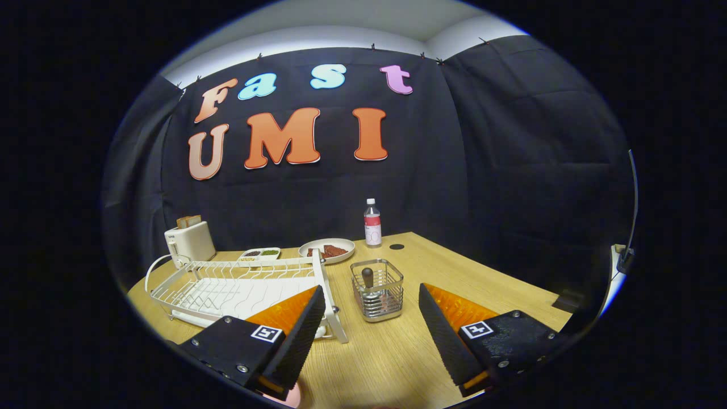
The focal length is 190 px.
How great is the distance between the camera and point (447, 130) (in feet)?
2.60

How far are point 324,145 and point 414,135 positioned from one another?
0.42 meters

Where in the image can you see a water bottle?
(372, 223)

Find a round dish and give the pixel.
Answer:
(327, 250)

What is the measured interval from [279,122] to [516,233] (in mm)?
1174

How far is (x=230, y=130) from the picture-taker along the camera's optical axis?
1.962 ft

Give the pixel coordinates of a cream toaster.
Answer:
(189, 241)

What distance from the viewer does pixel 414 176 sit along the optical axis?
0.83 m

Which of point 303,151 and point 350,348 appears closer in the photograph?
point 350,348

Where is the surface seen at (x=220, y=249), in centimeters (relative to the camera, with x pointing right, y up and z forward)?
(-71.4, -20.3, 66.6)

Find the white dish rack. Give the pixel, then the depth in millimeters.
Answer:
(238, 287), 329 millimeters

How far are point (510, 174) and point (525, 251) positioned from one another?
1.283 ft

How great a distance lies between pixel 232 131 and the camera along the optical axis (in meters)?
0.60

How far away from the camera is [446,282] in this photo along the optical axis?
1.176 ft

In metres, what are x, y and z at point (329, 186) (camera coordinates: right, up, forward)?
(-0.161, 0.121, 0.748)

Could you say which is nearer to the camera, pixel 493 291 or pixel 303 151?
pixel 493 291

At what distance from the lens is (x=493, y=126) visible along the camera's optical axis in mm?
627

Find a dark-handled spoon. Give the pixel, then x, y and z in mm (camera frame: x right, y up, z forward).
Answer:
(367,278), at (-2, -115, 267)

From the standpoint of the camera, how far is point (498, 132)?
618 millimetres

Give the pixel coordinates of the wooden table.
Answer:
[397,352]

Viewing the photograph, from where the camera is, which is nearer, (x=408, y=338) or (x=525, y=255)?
(x=408, y=338)

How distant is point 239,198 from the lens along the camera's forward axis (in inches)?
26.16

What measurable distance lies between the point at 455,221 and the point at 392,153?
49.9cm
